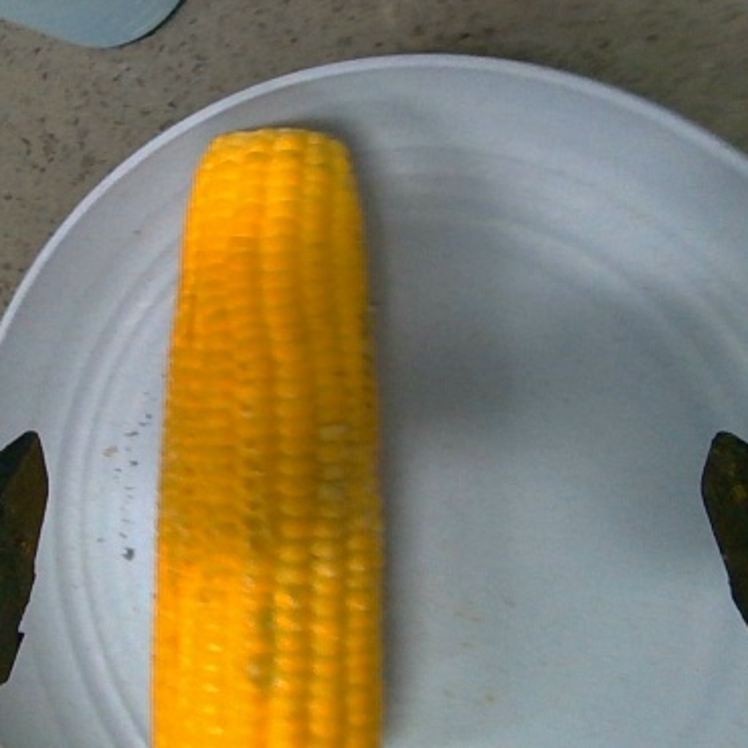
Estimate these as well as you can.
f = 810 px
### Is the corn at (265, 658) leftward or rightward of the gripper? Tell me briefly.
The answer is left.

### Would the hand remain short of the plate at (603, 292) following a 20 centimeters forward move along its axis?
No

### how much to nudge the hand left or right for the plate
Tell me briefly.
6.2 centimeters right or so.

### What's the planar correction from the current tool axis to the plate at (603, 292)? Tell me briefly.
Move 6.2 centimeters right and 2.5 centimeters down.

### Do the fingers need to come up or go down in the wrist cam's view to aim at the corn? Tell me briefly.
Down from the camera's view.

